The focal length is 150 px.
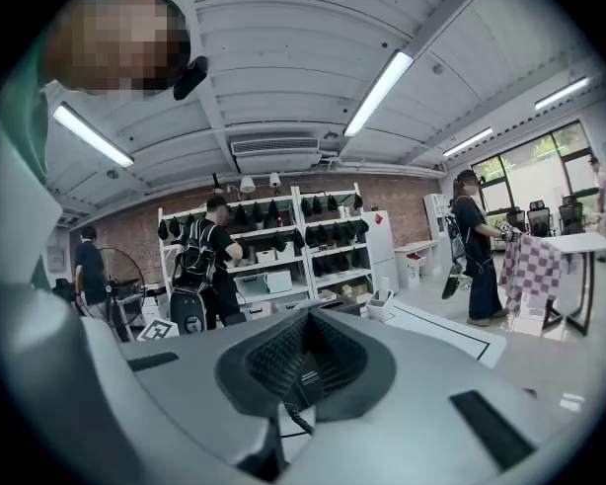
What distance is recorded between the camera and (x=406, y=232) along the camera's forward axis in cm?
324.9

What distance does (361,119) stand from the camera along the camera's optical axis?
1.390 metres

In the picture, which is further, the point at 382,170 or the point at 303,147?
the point at 382,170

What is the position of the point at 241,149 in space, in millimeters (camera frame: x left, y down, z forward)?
(916, -1351, 1895)

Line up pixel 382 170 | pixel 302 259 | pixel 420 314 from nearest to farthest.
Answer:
pixel 420 314
pixel 302 259
pixel 382 170

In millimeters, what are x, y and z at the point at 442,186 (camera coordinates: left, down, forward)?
(-4363, -1755, 3410)

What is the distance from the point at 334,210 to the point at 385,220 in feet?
3.308

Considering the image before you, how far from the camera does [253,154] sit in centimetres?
207.7

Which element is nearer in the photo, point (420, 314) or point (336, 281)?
point (420, 314)

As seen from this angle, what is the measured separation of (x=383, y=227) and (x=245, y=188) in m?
2.314

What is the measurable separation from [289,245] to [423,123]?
3.219 meters

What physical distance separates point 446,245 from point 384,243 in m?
1.891

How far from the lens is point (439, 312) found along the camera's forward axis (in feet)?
4.874

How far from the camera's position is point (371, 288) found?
231.9 cm

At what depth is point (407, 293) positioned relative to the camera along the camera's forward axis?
91.30 inches

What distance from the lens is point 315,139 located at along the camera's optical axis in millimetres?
2001

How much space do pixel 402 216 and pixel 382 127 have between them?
2.144m

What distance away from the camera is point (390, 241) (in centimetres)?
238.6

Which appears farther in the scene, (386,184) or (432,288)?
(386,184)

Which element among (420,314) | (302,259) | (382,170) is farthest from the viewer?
(382,170)

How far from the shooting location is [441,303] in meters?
1.648

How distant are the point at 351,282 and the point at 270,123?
2.784 metres

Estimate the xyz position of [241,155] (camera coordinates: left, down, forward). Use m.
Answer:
(0.959, -1.326, 2.013)
